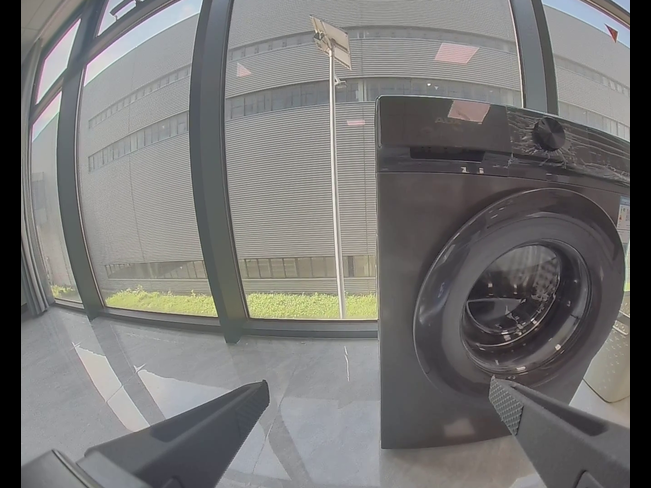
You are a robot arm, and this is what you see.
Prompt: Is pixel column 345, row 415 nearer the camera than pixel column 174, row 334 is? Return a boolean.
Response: true

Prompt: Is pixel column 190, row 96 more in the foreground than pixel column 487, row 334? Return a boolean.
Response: false

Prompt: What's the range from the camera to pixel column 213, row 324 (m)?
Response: roughly 1.246 m

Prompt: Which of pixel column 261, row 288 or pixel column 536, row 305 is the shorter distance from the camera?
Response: pixel column 536, row 305

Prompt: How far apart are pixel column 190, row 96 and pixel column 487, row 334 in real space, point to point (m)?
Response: roughly 1.387 m

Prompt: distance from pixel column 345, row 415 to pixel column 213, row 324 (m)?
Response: roughly 0.909 m

